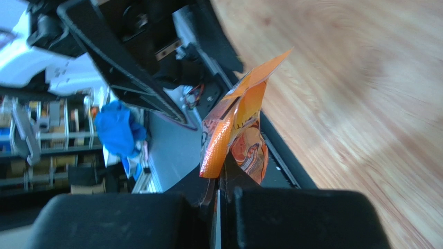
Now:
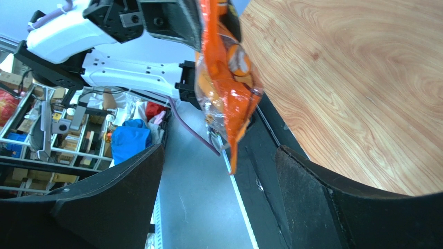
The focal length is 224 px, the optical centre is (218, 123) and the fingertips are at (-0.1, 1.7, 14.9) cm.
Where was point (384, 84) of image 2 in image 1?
[326, 49]
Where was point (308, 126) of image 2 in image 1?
[270, 95]
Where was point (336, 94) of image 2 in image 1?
[288, 61]
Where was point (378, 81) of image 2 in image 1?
[320, 46]
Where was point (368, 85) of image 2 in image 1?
[314, 51]
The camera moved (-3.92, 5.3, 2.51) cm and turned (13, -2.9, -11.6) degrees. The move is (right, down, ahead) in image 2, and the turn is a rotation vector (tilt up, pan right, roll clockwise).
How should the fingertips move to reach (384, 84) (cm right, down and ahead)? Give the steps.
Match in image 1: (326, 49)
Lens distortion: small
Without the rotation = (326, 49) rotated by (-13, 2.9, 11.6) degrees = (344, 124)
Parallax in x = 344 - 384 = -40 px
Pixels from centre = 344 - 218 = 126 px
Depth = (focal length * move right - pixels from centre * move ahead) / parallax = (224 * (-3.92) - 126 * 2.51) / (-40) = (-878.08 - 316.26) / (-40) = -1194.34 / (-40) = 29.9 cm
Right of the camera ~ 22.5 cm
Down from the camera ~ -5.3 cm
Offset = (right, down, depth) - fingertips = (22.5, -5.3, 29.9) - (-0.1, 1.7, 14.9) = (22.6, -7.0, 15.0) cm
Between the fingers? no
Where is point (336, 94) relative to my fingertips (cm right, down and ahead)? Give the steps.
Match in image 1: (288, 61)
Lens distortion: small
Without the rotation = (288, 61) rotated by (-13, 2.9, 11.6) degrees = (304, 128)
Parallax in y = 128 - 94 = 34 px
Pixels from centre = 128 - 123 = 5 px
Depth = (focal length * move down - pixels from centre * move ahead) / parallax = (224 * 5.3 - 5 * 2.51) / 34 = (1187.2 - 12.55) / 34 = 1174.65 / 34 = 34.5 cm
Right of the camera ~ 18.3 cm
Down from the camera ~ -4.6 cm
Offset = (right, down, depth) - fingertips = (18.3, -4.6, 34.5) - (-0.1, 1.7, 14.9) = (18.4, -6.3, 19.6) cm
Between the fingers? no
